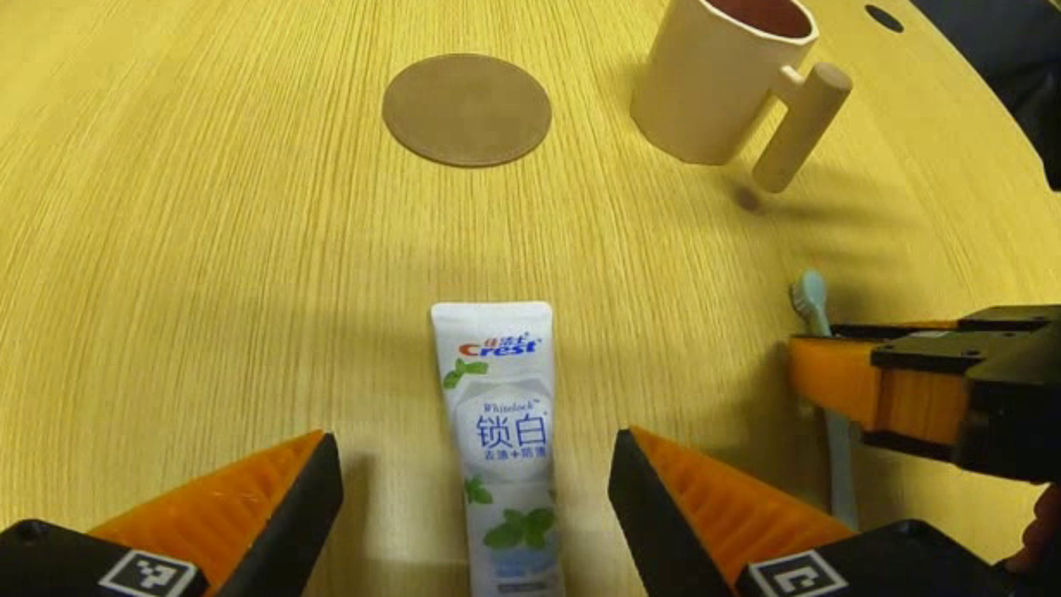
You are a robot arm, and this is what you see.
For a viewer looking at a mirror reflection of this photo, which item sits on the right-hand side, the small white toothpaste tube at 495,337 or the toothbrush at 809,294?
the small white toothpaste tube
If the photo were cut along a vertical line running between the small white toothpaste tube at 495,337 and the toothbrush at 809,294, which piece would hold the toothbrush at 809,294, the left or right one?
right
